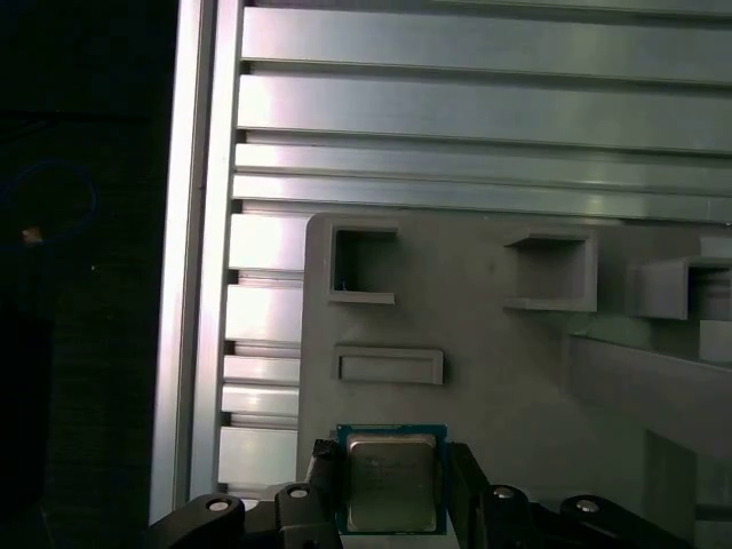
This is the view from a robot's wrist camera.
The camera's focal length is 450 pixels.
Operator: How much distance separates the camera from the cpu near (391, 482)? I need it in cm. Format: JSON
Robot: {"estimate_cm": 14.7}
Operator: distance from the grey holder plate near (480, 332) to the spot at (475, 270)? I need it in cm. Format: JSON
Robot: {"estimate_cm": 3.4}
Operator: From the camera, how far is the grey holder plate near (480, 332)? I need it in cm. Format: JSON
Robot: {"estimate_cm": 24.6}
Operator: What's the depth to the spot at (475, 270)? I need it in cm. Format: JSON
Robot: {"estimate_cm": 24.7}
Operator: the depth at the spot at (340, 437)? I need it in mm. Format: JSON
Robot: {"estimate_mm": 151}
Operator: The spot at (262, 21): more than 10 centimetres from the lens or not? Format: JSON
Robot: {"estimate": true}
